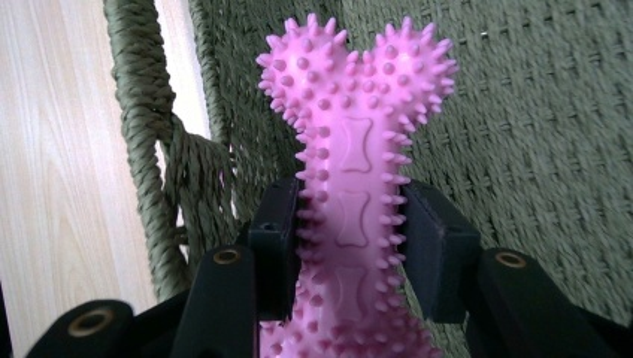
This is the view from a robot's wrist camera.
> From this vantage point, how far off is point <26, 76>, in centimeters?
24.7 cm
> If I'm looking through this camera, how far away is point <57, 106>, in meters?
0.241 m
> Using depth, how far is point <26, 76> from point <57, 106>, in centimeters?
3.9 cm
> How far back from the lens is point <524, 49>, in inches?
6.7 in
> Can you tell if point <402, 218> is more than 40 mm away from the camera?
yes
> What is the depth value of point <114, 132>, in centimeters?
22.9 cm
